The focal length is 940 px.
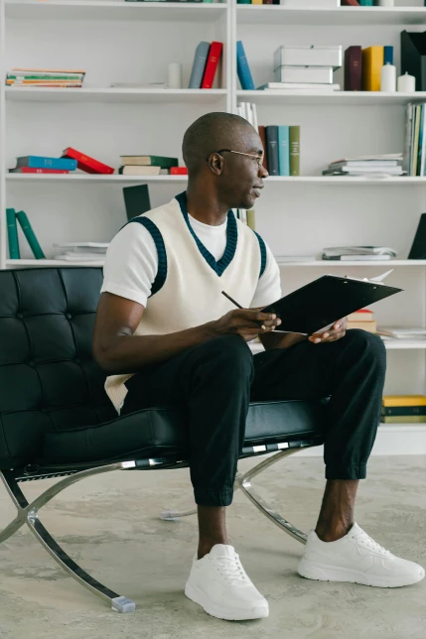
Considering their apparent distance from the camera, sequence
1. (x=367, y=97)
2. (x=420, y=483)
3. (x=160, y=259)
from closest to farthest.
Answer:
(x=160, y=259), (x=420, y=483), (x=367, y=97)

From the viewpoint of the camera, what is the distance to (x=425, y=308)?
427 centimetres

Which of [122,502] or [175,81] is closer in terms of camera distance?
[122,502]

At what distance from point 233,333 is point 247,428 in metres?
0.23

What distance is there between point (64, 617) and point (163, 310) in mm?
721

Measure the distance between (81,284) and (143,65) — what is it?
6.17 feet

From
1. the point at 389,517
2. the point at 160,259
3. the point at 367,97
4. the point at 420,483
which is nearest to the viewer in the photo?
the point at 160,259

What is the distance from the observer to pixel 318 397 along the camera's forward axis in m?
2.25

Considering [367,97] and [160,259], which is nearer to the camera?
[160,259]

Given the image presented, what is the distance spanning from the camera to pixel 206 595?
201 centimetres

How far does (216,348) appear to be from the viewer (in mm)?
1979

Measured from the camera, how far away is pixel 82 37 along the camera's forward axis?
4.10 metres

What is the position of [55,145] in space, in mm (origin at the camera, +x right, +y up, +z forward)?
(-689, 760, 4113)

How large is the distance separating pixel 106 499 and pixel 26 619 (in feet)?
3.70

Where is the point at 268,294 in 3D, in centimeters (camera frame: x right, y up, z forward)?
(15, 7, 249)

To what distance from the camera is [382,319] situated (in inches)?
168

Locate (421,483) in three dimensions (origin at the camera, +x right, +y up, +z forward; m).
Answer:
(0.75, -0.59, 3.38)

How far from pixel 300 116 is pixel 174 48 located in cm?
63

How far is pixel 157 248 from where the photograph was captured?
7.29 feet

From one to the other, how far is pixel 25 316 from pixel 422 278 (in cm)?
236

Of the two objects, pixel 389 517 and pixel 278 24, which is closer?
pixel 389 517

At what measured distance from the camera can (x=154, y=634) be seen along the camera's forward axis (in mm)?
1898

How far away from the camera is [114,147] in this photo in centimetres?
413
